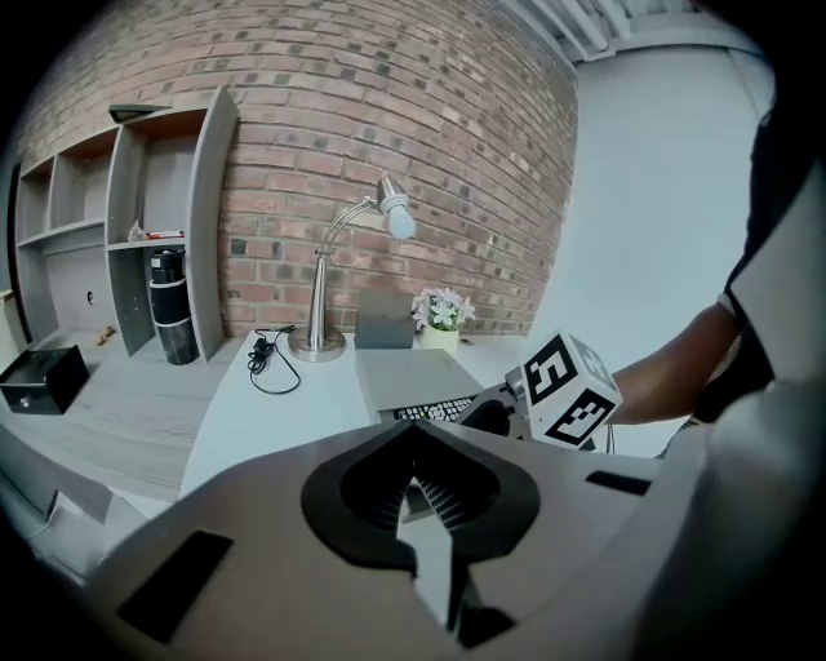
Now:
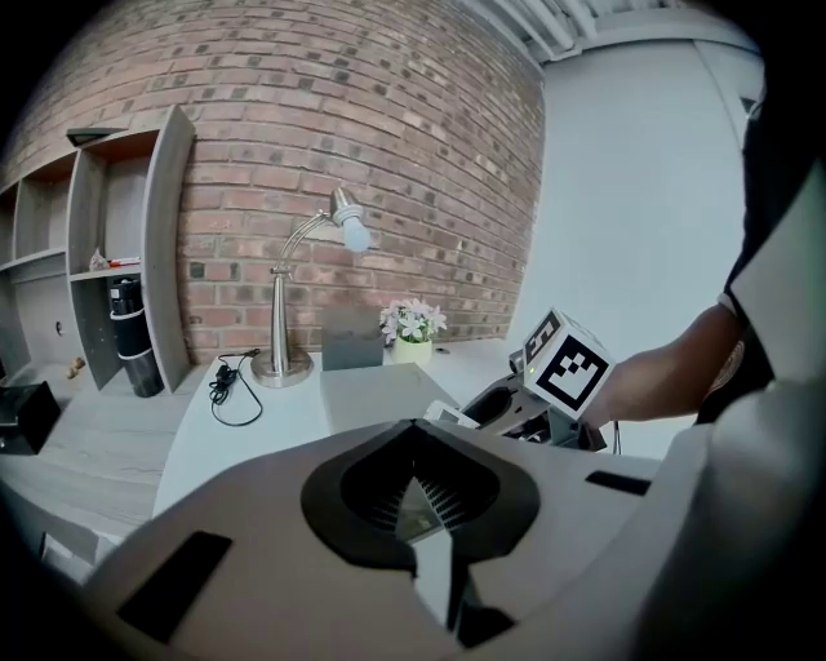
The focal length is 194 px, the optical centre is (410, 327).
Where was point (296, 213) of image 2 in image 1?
[338, 199]
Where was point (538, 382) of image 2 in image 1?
moved
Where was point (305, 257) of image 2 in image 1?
[345, 241]
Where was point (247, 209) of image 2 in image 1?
[291, 192]
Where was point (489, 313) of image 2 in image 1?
[514, 309]
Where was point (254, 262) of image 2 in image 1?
[296, 243]
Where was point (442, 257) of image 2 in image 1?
[473, 250]
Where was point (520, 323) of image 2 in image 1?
[541, 323]
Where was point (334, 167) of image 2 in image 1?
[376, 156]
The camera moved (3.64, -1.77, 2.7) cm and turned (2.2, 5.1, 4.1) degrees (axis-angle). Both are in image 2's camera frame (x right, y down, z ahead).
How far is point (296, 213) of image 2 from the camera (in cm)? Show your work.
Same point in image 1: (338, 199)
Lens distortion: too large to triangulate
Depth by eye ≈ 40.8 cm
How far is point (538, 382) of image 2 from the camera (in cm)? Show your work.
Same point in image 1: it moved, so can't triangulate
Depth by eye ≈ 14.5 cm
